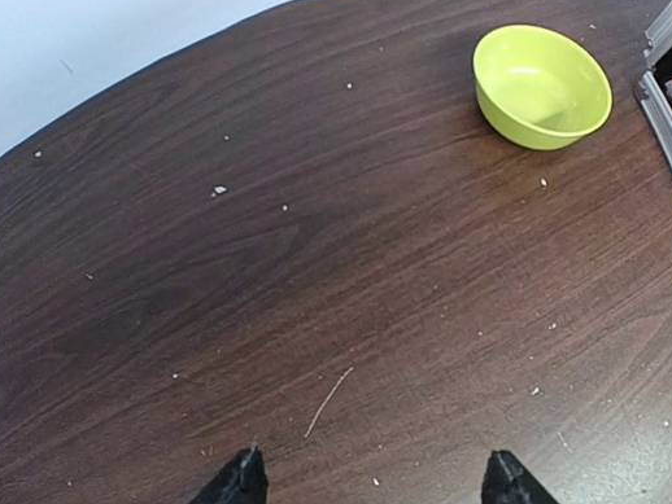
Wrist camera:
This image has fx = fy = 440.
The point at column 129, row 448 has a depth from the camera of 26.8 cm.
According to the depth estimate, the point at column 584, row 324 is 27.4 cm from the camera.
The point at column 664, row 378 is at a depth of 25.4 cm.
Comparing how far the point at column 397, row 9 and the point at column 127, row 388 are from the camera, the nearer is the point at column 127, row 388.
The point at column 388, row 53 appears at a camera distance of 36.2 cm.
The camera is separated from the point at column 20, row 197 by 34.5 cm.
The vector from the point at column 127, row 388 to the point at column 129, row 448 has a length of 4.4 cm.
